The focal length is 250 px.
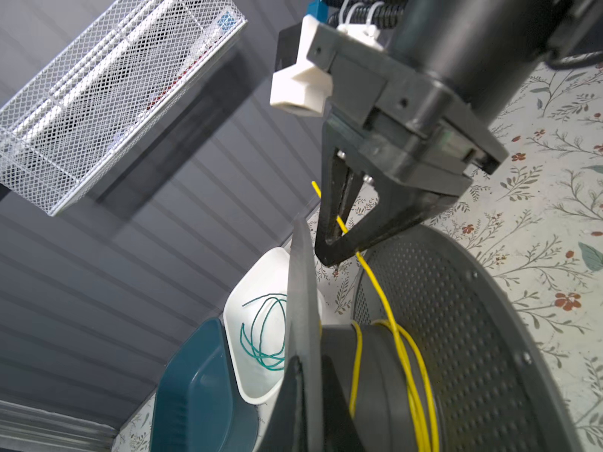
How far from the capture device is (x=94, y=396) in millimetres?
596

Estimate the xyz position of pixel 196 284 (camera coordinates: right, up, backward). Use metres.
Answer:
(-0.249, -0.129, -0.611)

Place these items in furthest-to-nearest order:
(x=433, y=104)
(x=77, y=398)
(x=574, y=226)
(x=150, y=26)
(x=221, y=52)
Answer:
(x=77, y=398) → (x=221, y=52) → (x=150, y=26) → (x=574, y=226) → (x=433, y=104)

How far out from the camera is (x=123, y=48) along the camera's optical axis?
0.338m

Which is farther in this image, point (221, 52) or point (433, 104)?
point (221, 52)

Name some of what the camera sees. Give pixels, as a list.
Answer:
- perforated flange (455, 332)
- yellow cable (377, 289)

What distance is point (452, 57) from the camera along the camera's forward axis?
8.7 cm

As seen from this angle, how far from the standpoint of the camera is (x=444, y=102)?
6.9 centimetres

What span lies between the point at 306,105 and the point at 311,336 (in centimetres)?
14.3

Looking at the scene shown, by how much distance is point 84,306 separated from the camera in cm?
53.2

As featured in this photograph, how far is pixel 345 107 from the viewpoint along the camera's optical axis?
0.299ft

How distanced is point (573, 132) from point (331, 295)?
0.393 m

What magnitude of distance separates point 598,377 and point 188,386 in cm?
58.4

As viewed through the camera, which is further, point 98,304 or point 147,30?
point 98,304

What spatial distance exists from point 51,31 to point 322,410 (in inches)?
23.59

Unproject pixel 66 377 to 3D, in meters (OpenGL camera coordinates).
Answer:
(-0.504, -0.304, -0.560)

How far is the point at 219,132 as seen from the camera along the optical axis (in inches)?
20.92

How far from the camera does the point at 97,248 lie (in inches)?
20.07
